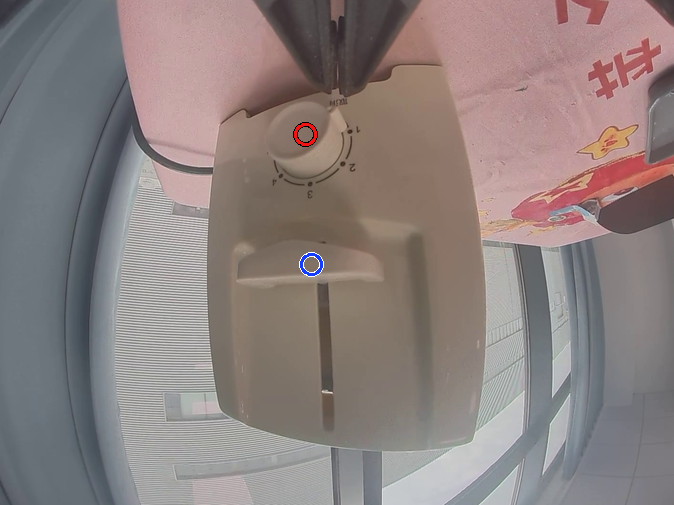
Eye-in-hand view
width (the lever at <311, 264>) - 1.2 cm.
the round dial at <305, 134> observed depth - 9.0 cm.
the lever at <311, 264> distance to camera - 7.1 cm.
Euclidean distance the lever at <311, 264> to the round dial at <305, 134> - 4.9 cm.
